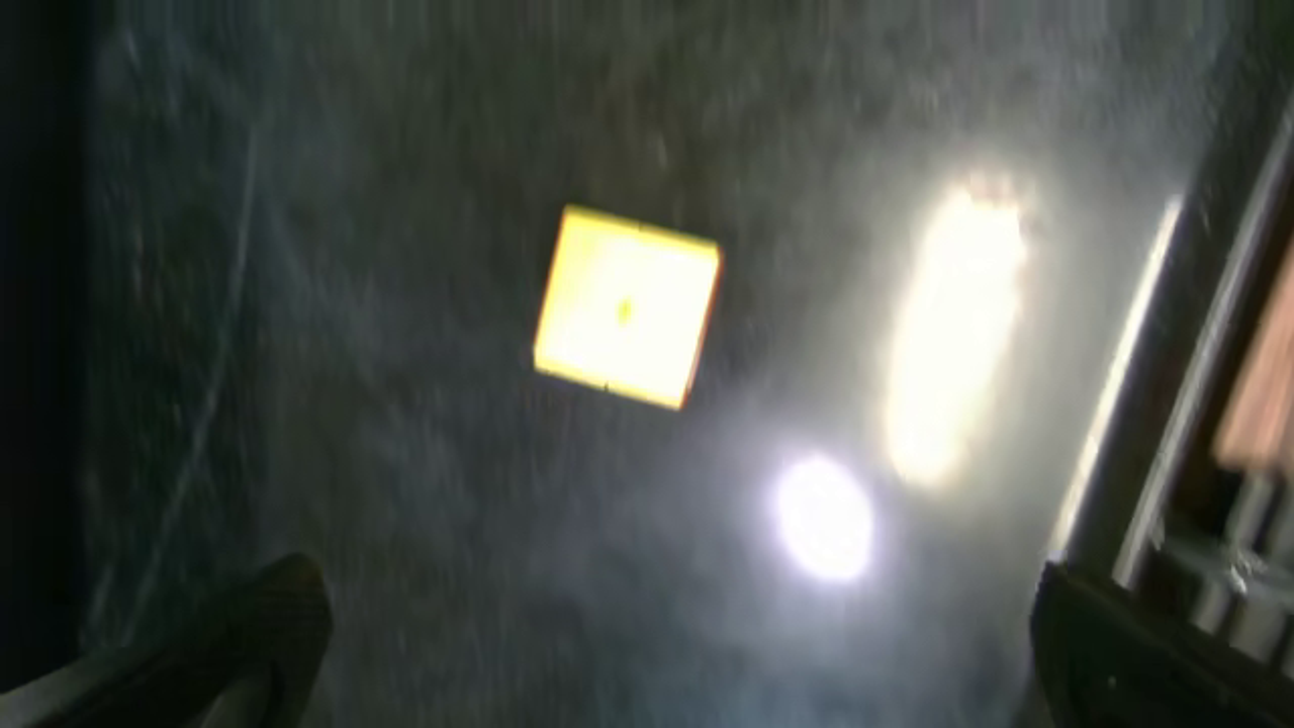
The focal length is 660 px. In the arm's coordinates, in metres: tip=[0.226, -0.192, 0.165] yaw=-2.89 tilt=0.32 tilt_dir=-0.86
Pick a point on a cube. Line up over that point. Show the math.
Cube: pixel (625, 306)
Going straight down, the gripper lands at: (712, 362)
Gap right in the image ≈ -0.025 m
Gap up in the image ≈ 0.026 m
Image right, in the arm's axes = (cos(yaw), sin(yaw)) = (cos(-2.89), sin(-2.89)) = (-0.969, -0.249)
Image up, in the arm's axes = (-sin(yaw), cos(yaw)) = (0.249, -0.969)
Move = gap right * image right + gap up * image up = -0.025 * (-0.969, -0.249) + 0.026 * (0.249, -0.969) = (0.031, -0.019) m
New position = tip + move = (0.226, -0.192) + (0.031, -0.019) = (0.257, -0.211) m
Length of the move = sqrt(0.031^2 + (-0.019)^2) = 0.036 m
Lined up already (within 0.02 m)? 0.036 >= 0.02, so no
